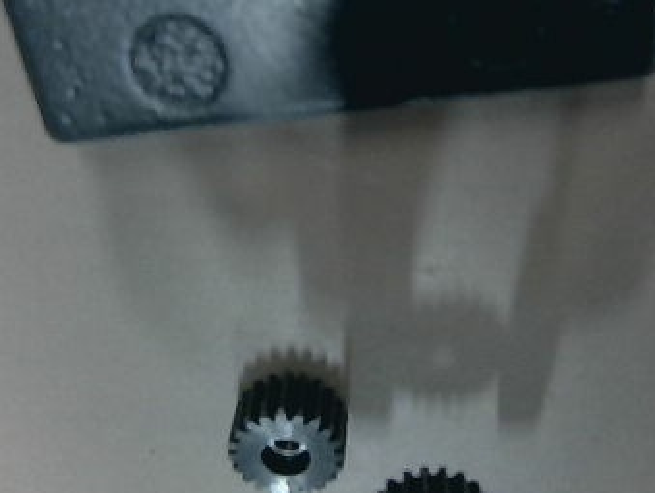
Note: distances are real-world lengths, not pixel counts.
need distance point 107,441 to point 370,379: about 5.5 cm
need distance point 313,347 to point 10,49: about 7.2 cm
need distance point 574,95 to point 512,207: about 2.1 cm
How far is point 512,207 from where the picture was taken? about 14.8 cm
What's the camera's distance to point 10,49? about 13.9 cm
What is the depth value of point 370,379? about 16.8 cm
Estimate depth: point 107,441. about 18.0 cm
